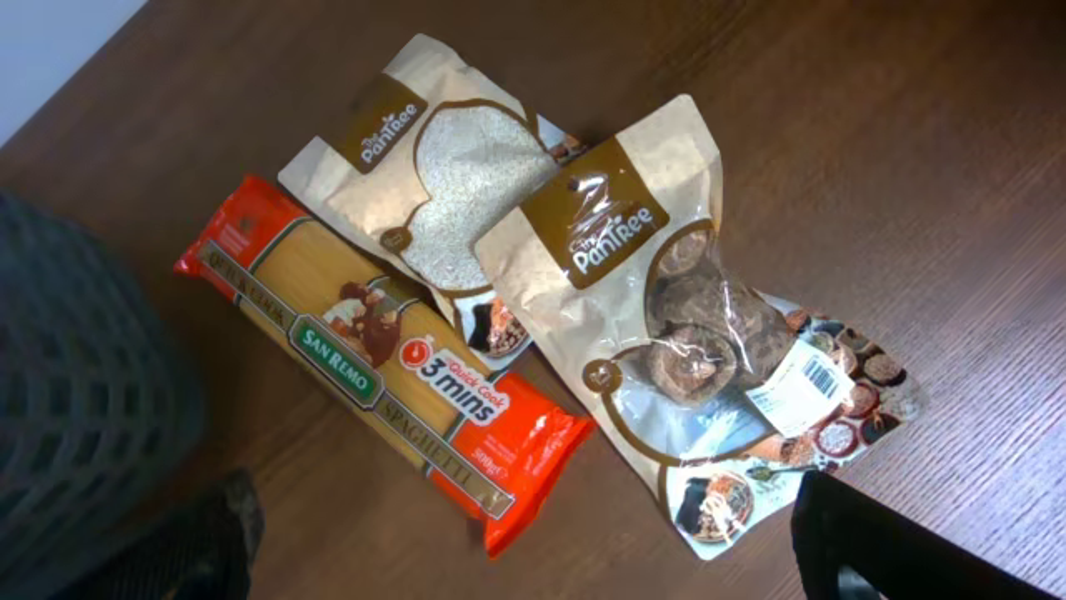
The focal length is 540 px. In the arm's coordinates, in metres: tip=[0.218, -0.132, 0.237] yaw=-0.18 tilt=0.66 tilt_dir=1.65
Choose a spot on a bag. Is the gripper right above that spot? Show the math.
Bag: pixel (445, 150)
Going straight down, the gripper lands at: (609, 439)
Error right in the picture ≈ -0.106 m
Error up in the picture ≈ 0.191 m
Picture right, in the arm's axes = (cos(yaw), sin(yaw)) = (cos(-0.18), sin(-0.18)) = (0.984, -0.179)
Picture up, in the arm's axes = (-sin(yaw), cos(yaw)) = (0.179, 0.984)
Move = error right × picture right + error up × picture up = -0.106 × (0.984, -0.179) + 0.191 × (0.179, 0.984) = (-0.070, 0.207) m
New position = tip + move = (0.218, -0.132) + (-0.070, 0.207) = (0.148, 0.075) m
Length of the move = √((-0.070)² + 0.207²) = 0.219 m
Lined up (within 0.02 m)? 0.219 ≥ 0.02, so no
